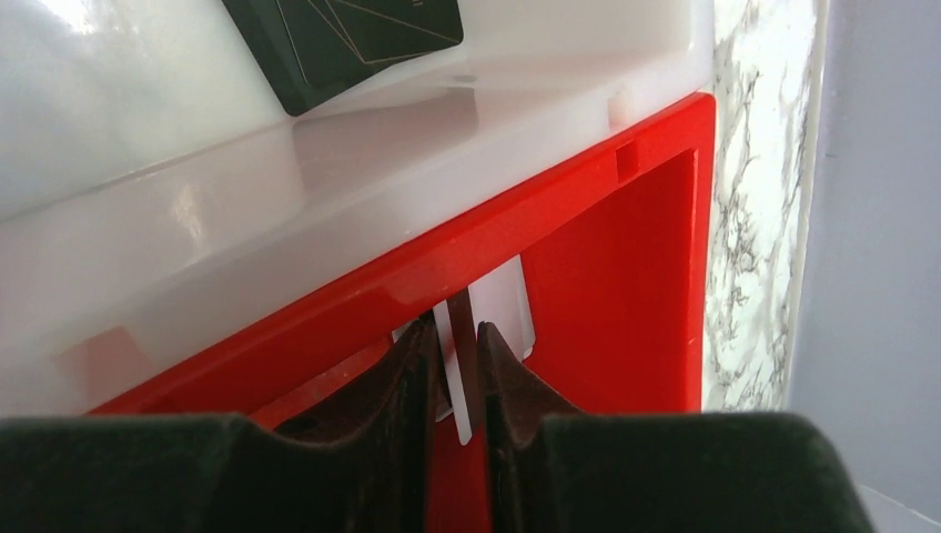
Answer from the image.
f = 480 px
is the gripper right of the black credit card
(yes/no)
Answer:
Yes.
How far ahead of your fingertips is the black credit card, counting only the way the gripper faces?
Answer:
1.8 inches.
